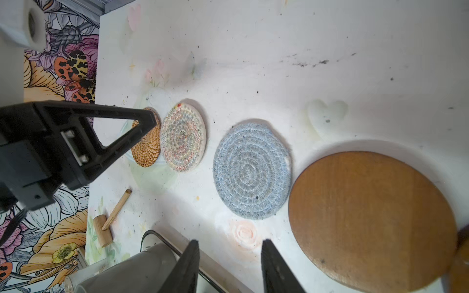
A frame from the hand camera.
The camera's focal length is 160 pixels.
Is the target, the wooden stick at pixel 127,192, left or right of where the fingers are? Format: JSON -> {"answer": "left"}
how far ahead of the gripper tips is the wooden stick at pixel 127,192 along its axis
Report lengths in metres. Format: JSON -> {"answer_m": 0.228}
fingers to the plain brown disc at pixel 373,225 how far
Report lengths in metres. Format: JSON -> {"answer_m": 0.122}
